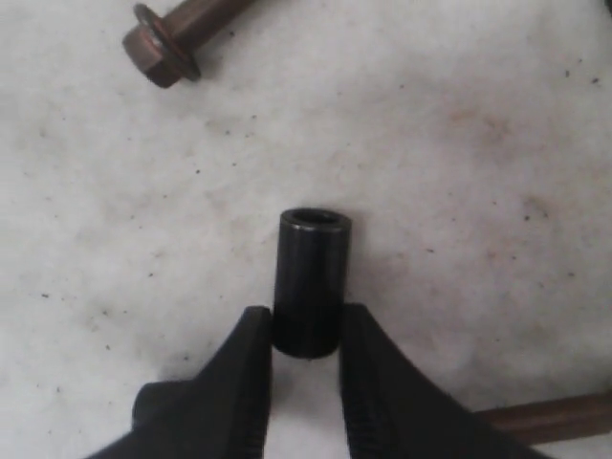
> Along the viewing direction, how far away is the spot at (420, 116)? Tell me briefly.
The camera sees the spot at (420, 116) at a depth of 11.4 cm.
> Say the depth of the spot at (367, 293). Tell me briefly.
The spot at (367, 293) appears at a camera distance of 12.6 cm.
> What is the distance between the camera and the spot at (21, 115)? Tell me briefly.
The spot at (21, 115) appears at a camera distance of 12.7 cm.
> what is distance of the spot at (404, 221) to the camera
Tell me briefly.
The spot at (404, 221) has a depth from the camera of 12.0 cm.
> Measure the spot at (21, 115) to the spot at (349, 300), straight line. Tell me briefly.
From the spot at (21, 115) to the spot at (349, 300) it is 10.2 cm.
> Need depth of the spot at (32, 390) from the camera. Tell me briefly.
The spot at (32, 390) appears at a camera distance of 14.6 cm.
